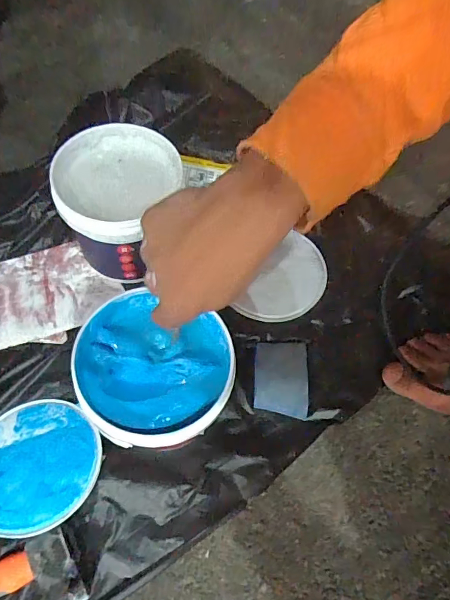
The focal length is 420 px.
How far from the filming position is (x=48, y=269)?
0.55 m

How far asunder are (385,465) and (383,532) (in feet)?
0.23

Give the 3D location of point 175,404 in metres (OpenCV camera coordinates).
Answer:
(-0.046, 0.096, 0.375)

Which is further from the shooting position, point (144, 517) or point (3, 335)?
point (3, 335)

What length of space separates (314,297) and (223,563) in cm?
32.5

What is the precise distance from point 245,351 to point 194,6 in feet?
2.37

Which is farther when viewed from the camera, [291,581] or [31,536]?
[291,581]

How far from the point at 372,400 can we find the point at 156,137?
1.284 ft

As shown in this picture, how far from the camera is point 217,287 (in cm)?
28.9

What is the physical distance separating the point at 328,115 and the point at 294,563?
40.3cm

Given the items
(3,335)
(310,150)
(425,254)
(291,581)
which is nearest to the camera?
(310,150)

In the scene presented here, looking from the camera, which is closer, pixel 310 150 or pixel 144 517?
pixel 310 150

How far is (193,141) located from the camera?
2.093 ft

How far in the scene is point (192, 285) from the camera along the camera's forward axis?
288 millimetres

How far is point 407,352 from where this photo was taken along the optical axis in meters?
0.51

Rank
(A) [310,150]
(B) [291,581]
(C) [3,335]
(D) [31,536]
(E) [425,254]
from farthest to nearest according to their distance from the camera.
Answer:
1. (E) [425,254]
2. (C) [3,335]
3. (B) [291,581]
4. (D) [31,536]
5. (A) [310,150]

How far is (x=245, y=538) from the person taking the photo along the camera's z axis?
1.369 feet

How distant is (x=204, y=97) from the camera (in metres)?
0.65

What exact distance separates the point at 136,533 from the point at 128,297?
0.785 feet

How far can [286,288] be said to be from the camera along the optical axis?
1.795 ft

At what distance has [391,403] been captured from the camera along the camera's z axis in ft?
1.62

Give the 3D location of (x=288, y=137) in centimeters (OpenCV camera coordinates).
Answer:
(3.6, -9.5, 26.3)

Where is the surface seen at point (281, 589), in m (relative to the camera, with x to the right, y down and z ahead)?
(0.056, 0.288, 0.399)
